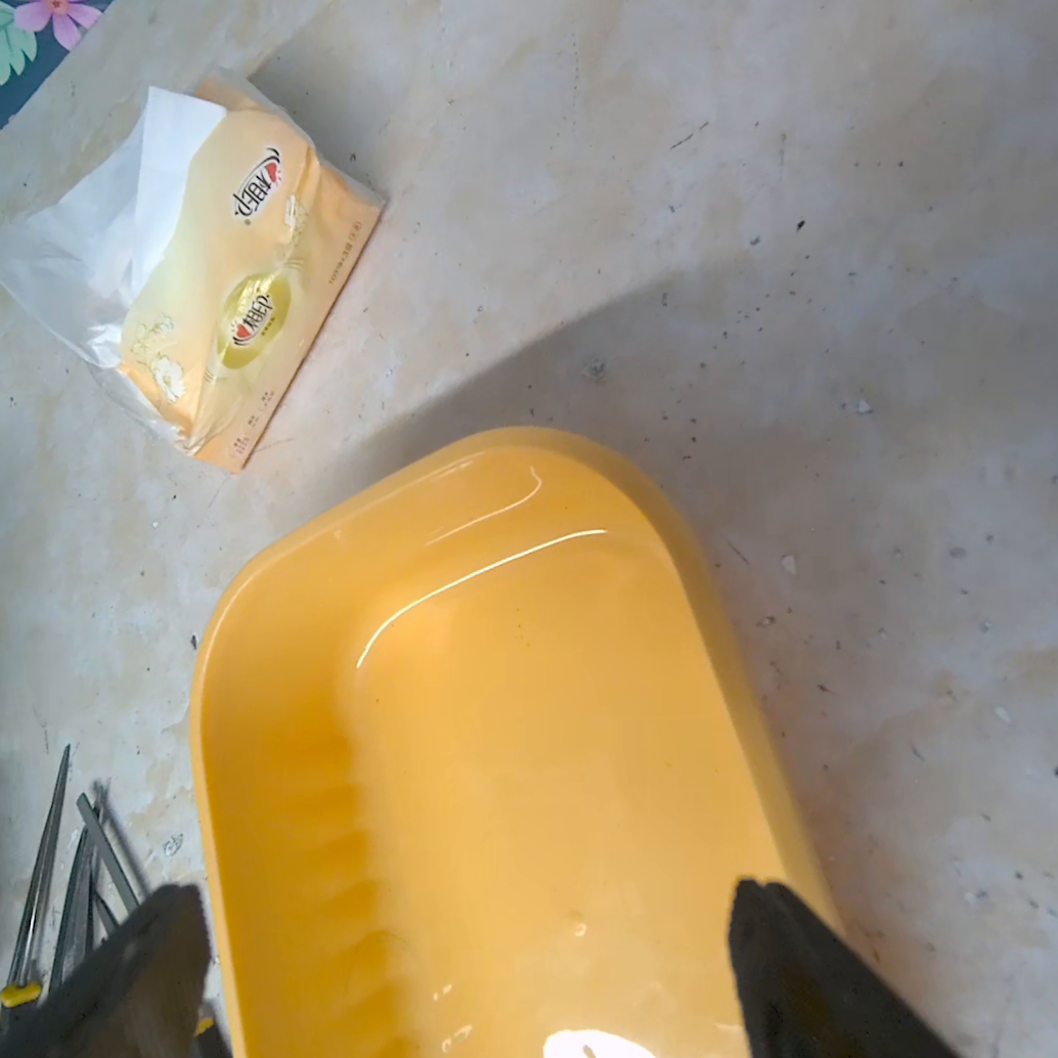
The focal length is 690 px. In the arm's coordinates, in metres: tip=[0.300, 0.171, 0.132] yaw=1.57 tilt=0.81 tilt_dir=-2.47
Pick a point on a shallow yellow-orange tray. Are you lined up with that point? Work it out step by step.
Shallow yellow-orange tray: pixel (496, 798)
Going straight down, the gripper lands at: (682, 778)
Offset right in the picture ≈ -0.060 m
Offset up in the picture ≈ -0.012 m
Picture right, in the arm's axes = (cos(yaw), sin(yaw)) = (cos(1.57), sin(1.57)) = (0.001, 1.000)
Picture up, in the arm's axes = (-sin(yaw), cos(yaw)) = (-1.000, 0.001)
Move = offset right × picture right + offset up × picture up = -0.060 × (0.001, 1.000) + (-0.012) × (-1.000, 0.001) = (0.012, -0.060) m
New position = tip + move = (0.300, 0.171) + (0.012, -0.060) = (0.312, 0.111) m
Distance to move = √(0.012² + (-0.060)²) = 0.061 m
Lined up (within 0.02 m)? 0.061 ≥ 0.02, so no
